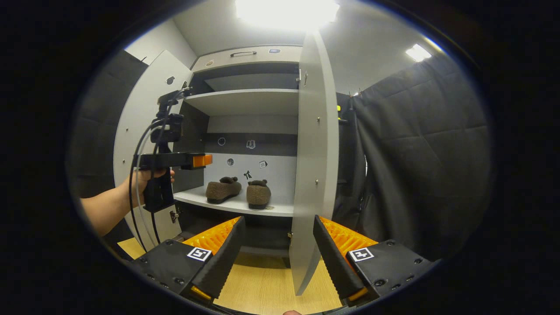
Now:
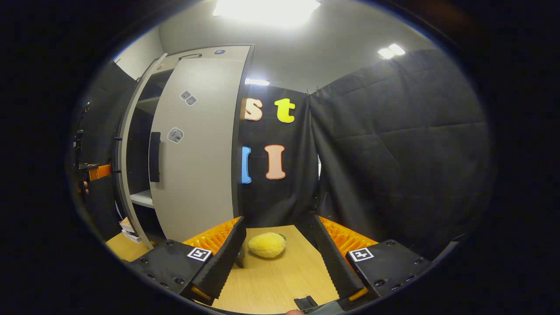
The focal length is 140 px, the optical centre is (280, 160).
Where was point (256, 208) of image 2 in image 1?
hidden
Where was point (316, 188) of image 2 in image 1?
[362, 190]
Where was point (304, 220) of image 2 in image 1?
[347, 222]
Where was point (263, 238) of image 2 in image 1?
hidden
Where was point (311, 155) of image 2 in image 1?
[358, 157]
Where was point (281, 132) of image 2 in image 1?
hidden
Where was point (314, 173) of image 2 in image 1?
[361, 175]
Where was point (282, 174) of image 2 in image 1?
hidden
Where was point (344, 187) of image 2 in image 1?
[391, 188]
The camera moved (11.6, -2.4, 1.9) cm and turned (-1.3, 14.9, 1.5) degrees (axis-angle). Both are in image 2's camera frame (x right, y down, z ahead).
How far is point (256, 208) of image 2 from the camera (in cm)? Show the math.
Same point in image 1: hidden, so can't triangulate
Depth by eye: about 112.5 cm
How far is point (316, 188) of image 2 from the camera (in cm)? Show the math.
Same point in image 1: (362, 190)
Lens distortion: too large to triangulate
Depth by eye: about 117.9 cm
